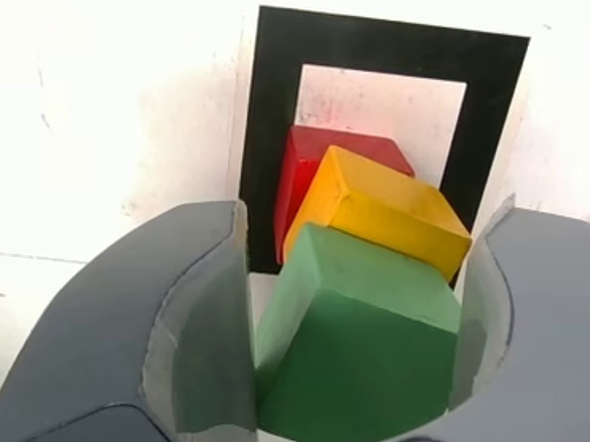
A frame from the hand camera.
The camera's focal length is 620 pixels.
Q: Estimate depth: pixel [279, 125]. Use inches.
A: 9.5 inches.
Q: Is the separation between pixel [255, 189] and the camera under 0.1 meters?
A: No.
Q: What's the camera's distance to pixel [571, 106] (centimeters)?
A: 24.5 centimeters.
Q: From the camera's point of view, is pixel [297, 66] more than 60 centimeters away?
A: No.
